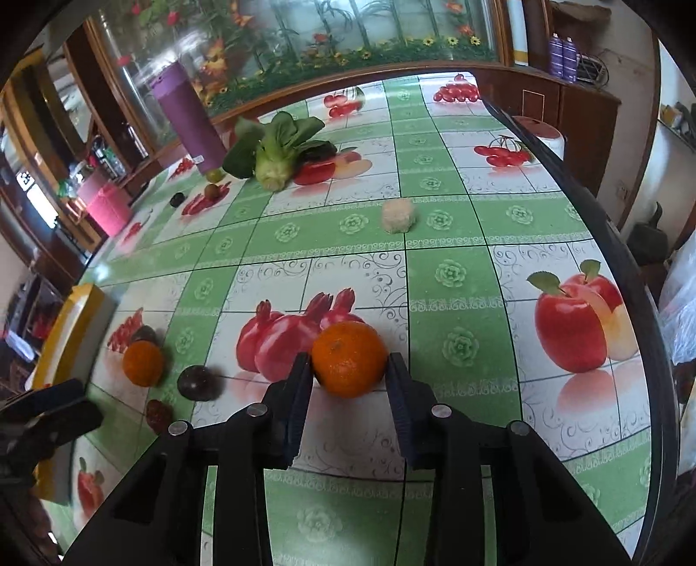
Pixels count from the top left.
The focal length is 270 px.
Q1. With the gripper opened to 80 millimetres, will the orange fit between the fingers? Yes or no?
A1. Yes.

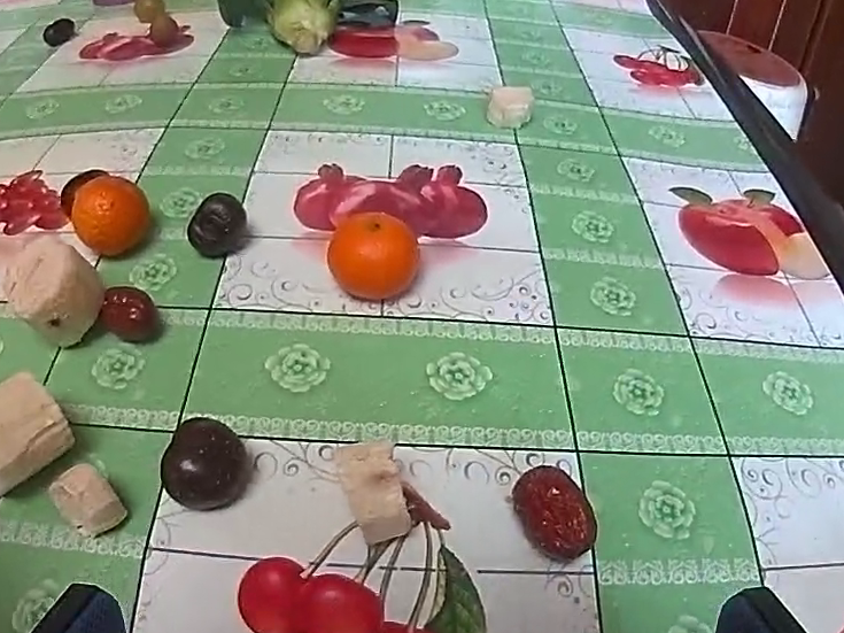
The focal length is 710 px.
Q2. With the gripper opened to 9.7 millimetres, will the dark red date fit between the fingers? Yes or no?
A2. No.

